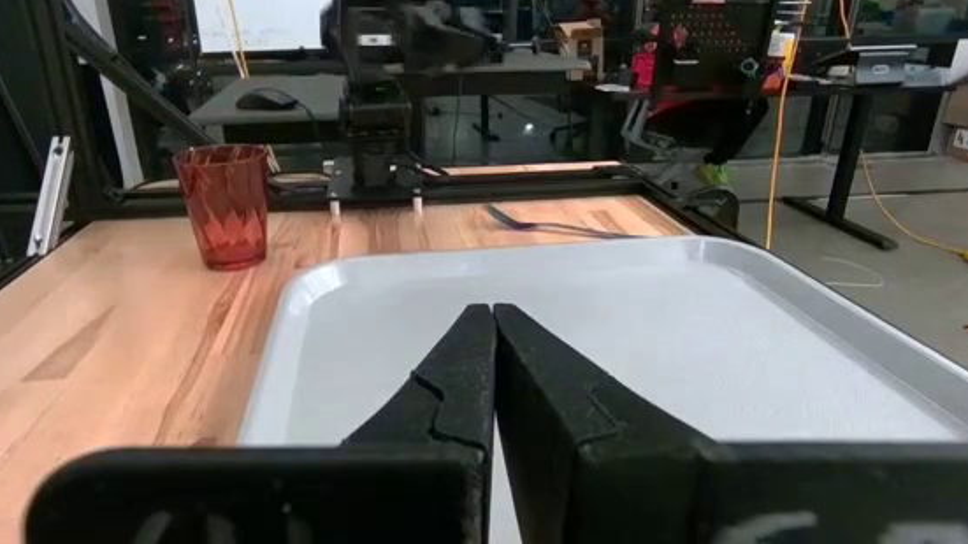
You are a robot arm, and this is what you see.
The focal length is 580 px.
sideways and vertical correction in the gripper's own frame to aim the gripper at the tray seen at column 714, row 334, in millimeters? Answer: 206 millimeters right / 178 millimeters down.
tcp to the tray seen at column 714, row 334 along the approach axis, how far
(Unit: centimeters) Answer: ~30 centimeters.
